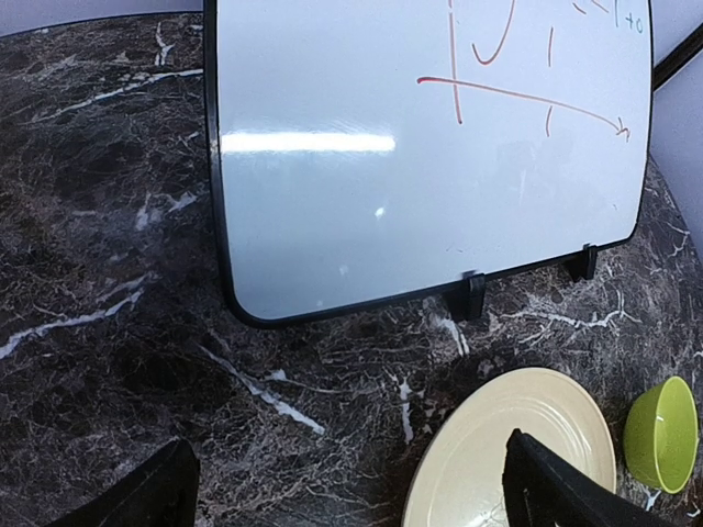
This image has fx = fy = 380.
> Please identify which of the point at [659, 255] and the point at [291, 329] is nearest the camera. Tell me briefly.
Should be the point at [291, 329].
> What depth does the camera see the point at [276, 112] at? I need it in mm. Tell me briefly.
That's 155mm.
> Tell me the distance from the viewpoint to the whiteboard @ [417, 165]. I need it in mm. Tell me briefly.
About 192mm.
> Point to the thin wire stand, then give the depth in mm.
I don't see the thin wire stand anywhere in the frame.
